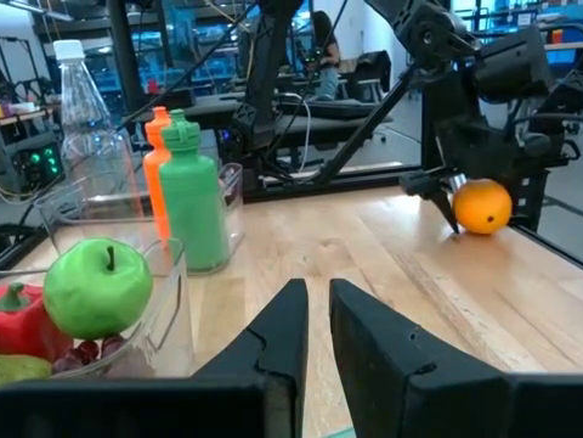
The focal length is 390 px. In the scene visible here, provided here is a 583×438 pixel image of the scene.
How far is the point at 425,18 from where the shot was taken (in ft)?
1.54

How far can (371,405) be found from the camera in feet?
0.24

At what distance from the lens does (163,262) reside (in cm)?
35.9

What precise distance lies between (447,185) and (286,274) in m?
0.26

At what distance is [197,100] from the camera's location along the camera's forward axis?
131.3 cm

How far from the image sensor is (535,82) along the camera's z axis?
1.420 feet

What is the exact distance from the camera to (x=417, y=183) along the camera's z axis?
0.52 meters

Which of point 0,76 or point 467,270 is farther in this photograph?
point 0,76

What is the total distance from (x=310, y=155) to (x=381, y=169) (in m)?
0.41

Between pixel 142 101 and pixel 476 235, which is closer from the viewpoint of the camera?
pixel 476 235

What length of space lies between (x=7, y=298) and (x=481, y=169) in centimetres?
52.3

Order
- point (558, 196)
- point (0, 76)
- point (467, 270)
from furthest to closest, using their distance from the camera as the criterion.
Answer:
point (0, 76), point (558, 196), point (467, 270)

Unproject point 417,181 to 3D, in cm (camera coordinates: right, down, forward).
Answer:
(16.5, -4.9, 52.3)

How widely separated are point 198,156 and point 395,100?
1.344 feet

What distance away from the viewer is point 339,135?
1231mm

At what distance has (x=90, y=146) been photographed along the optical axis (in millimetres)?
494

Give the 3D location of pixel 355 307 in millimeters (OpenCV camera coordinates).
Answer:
(14, 19, 86)

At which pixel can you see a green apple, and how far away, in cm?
(100,286), 29.0 cm
